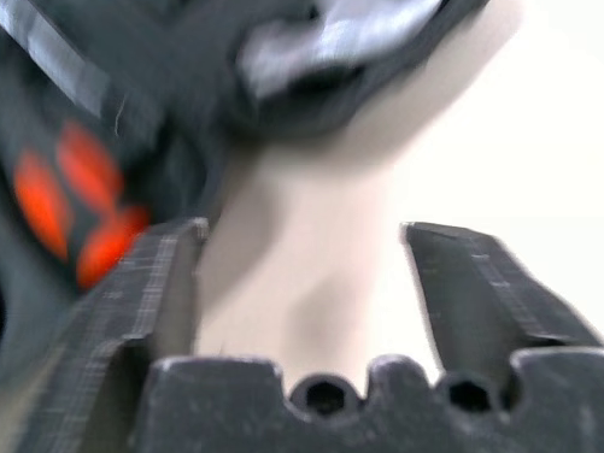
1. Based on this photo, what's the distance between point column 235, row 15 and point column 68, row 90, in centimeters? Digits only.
6.8
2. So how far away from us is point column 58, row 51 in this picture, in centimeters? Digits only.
17.0
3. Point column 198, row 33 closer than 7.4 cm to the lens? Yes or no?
No.
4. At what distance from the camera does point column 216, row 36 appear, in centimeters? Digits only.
17.4
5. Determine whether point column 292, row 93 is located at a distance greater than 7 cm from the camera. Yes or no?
Yes.
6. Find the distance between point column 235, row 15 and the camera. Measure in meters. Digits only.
0.177
